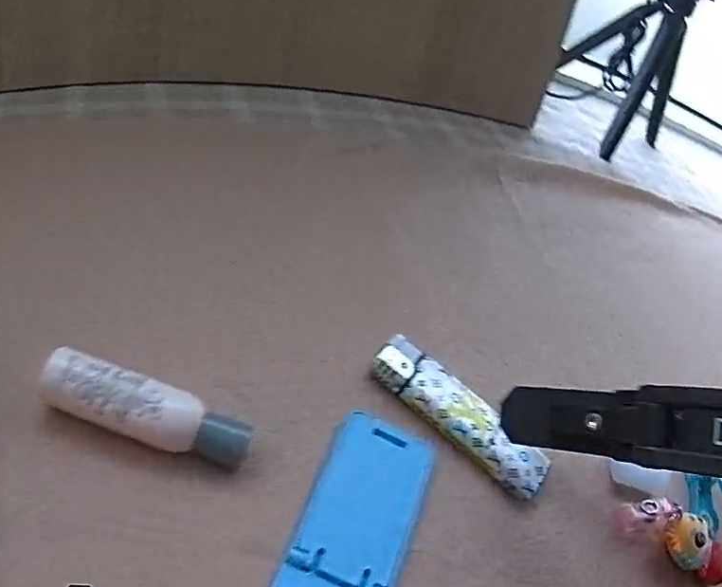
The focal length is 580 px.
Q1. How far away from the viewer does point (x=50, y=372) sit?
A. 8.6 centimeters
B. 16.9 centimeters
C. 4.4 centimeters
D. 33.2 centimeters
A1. B

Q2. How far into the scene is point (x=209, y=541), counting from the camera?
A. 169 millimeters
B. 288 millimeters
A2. A

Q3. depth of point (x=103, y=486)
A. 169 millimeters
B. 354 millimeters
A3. A

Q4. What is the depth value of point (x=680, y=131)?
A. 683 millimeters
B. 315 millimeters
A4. A

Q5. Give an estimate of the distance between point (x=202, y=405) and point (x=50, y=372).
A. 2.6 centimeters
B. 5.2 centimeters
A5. B

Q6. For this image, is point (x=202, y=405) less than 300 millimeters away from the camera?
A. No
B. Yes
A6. B

